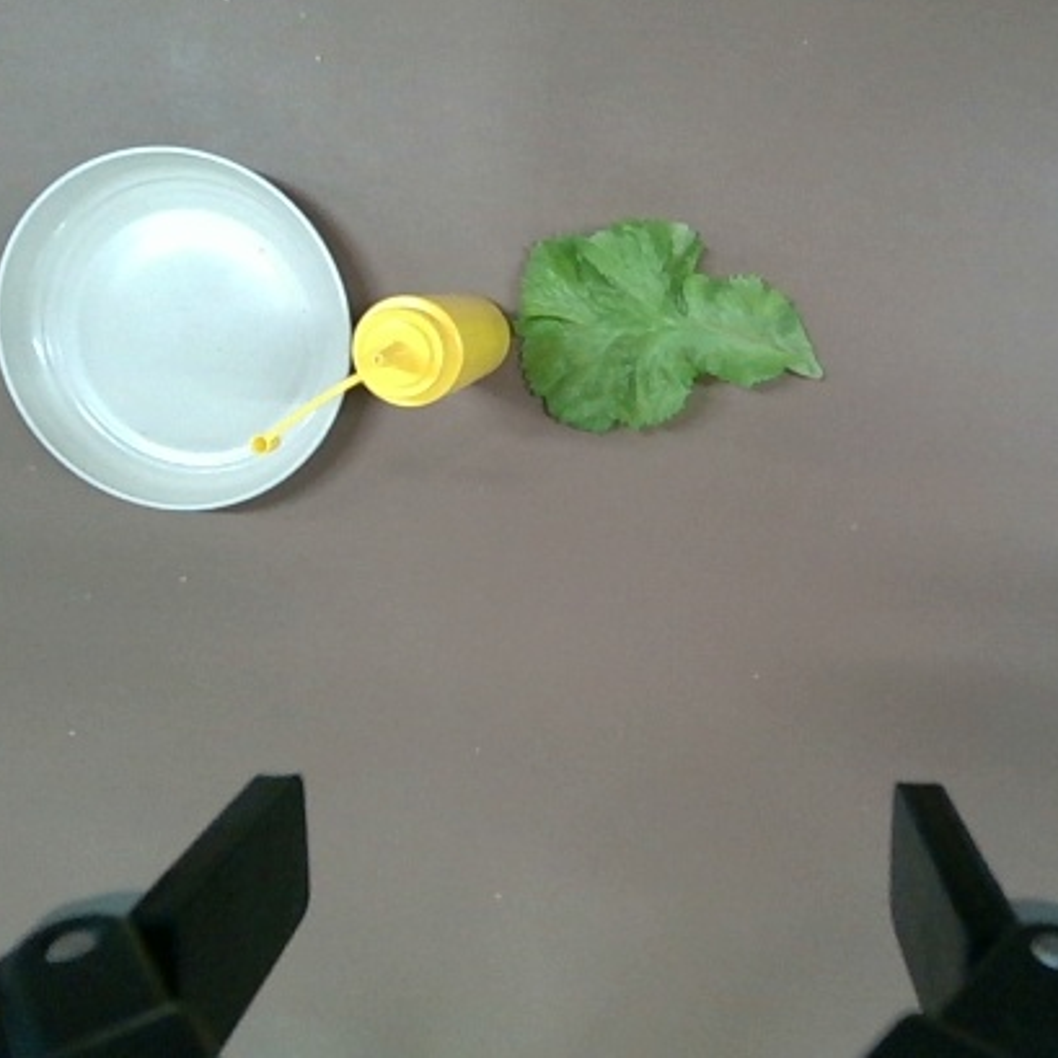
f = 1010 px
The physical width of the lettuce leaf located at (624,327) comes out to 14 centimeters.
